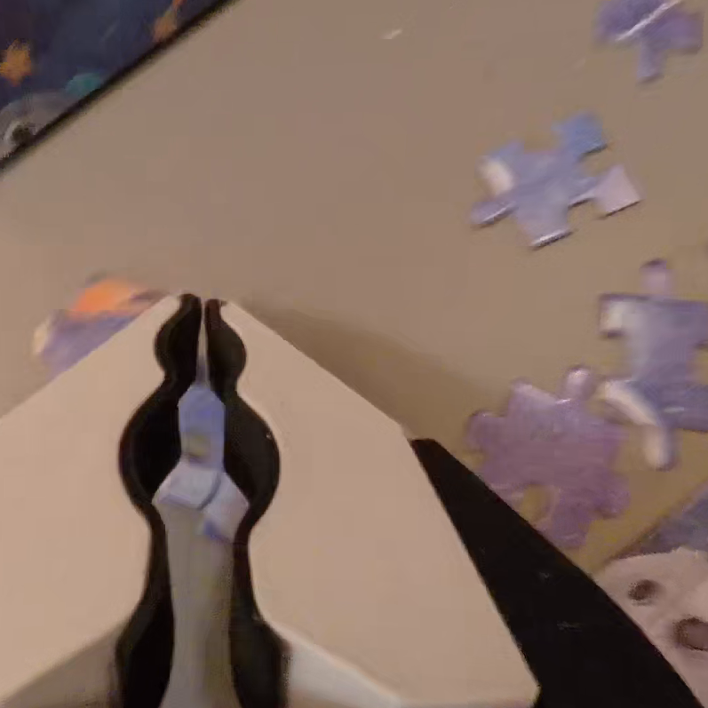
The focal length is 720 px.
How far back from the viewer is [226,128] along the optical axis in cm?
17.9

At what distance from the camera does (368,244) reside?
7.09 inches

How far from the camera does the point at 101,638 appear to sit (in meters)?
0.07

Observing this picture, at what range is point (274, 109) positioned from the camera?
0.18 metres

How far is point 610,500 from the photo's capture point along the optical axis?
17.7 centimetres

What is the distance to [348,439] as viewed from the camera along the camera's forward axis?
0.317 ft
